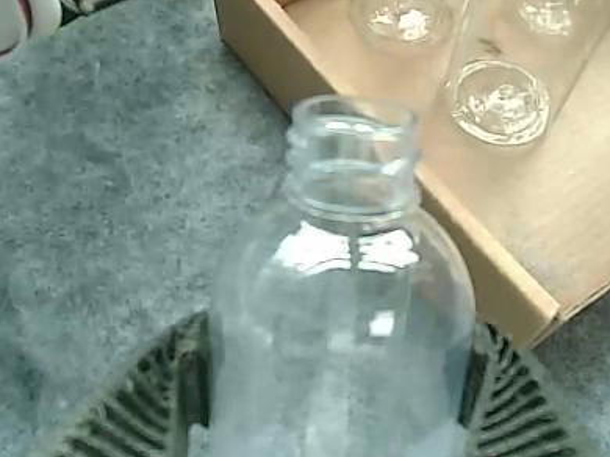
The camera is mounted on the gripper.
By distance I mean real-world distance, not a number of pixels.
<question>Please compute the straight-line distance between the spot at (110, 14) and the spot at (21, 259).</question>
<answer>0.099m</answer>
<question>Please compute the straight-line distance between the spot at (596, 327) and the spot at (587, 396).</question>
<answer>0.022m</answer>
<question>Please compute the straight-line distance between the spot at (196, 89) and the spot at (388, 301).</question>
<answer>0.156m</answer>
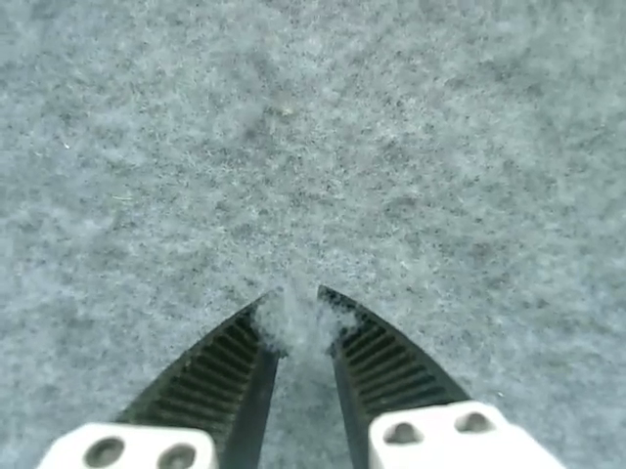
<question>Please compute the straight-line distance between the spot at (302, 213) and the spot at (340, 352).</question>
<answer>0.047m</answer>
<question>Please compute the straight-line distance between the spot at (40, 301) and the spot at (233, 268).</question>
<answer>0.062m</answer>
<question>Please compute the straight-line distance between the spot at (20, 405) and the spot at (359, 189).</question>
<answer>0.126m</answer>
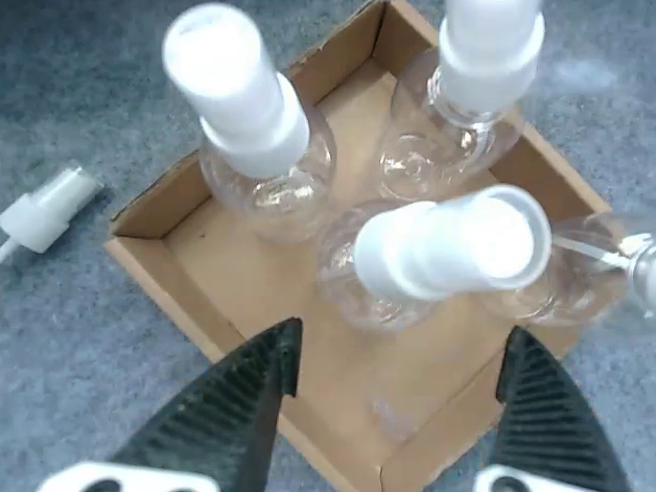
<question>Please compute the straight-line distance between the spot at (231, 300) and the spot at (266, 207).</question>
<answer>0.098m</answer>
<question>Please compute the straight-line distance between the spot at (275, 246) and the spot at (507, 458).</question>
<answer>0.158m</answer>
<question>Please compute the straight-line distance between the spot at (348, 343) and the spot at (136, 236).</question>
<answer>0.105m</answer>
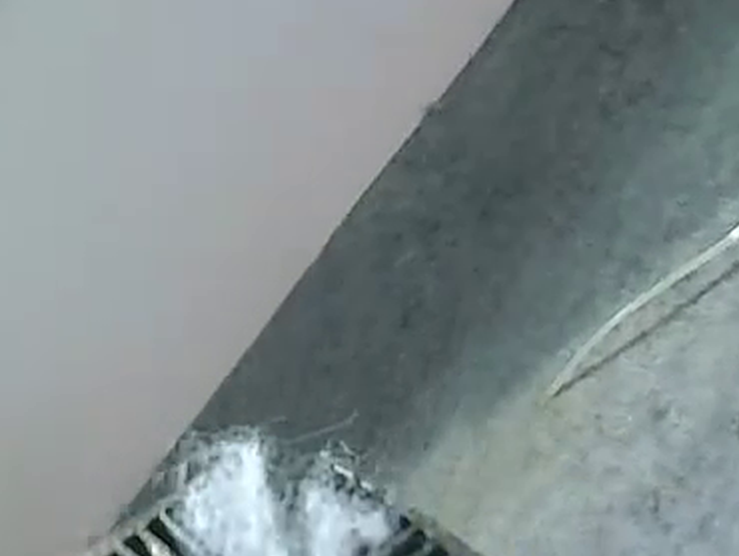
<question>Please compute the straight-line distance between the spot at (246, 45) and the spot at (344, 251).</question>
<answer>0.118m</answer>
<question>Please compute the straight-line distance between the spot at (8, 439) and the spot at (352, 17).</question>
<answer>0.249m</answer>
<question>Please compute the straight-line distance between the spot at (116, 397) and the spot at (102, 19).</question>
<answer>0.182m</answer>
